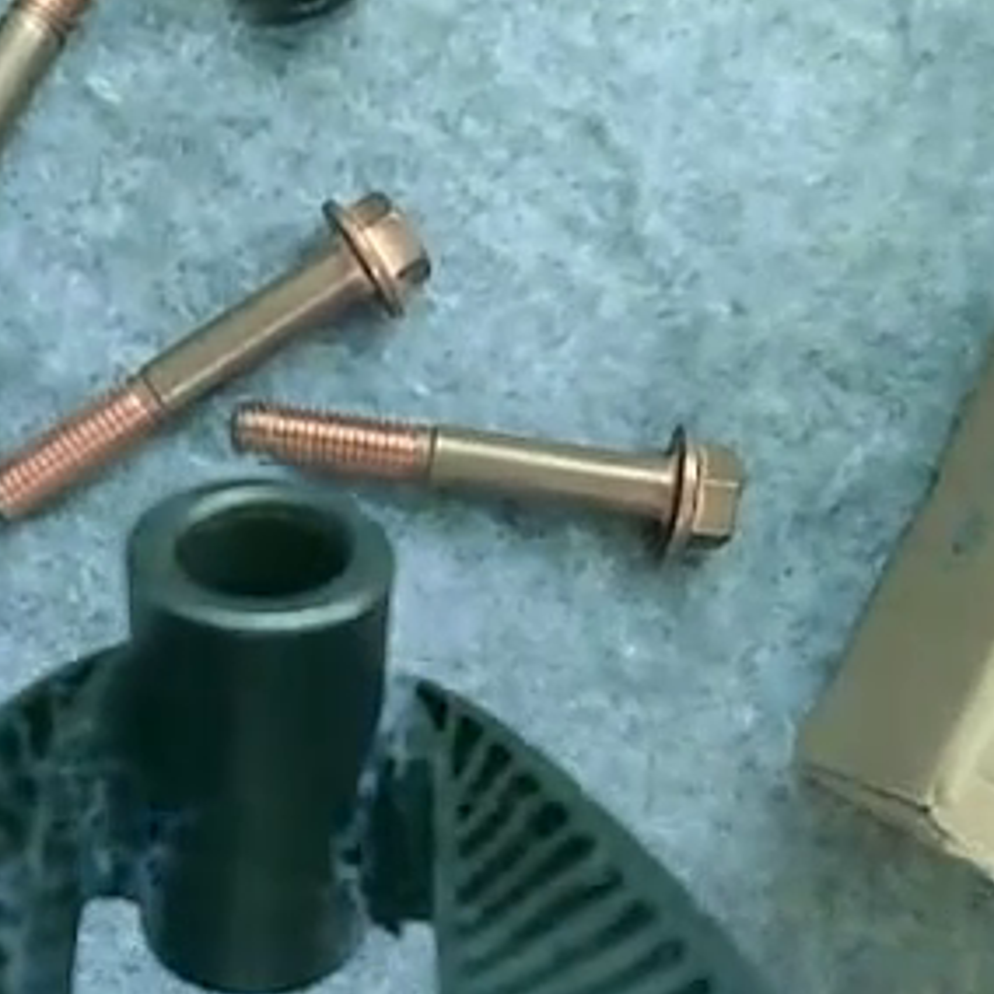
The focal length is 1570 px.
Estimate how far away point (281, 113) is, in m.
0.248
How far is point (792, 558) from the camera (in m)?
0.242
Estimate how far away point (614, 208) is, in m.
0.248
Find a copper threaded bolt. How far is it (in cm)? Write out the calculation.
Position in the image: (376, 260)
Edges: (62, 495), (409, 223)
Apparent size = √((409 − 62)² + (495 − 223)²) = 441 px
Physical size ≈ 6.7 cm
Distance = focal length × physical size / apparent size = 1570 × 6.7 / 441 = 23.9 cm
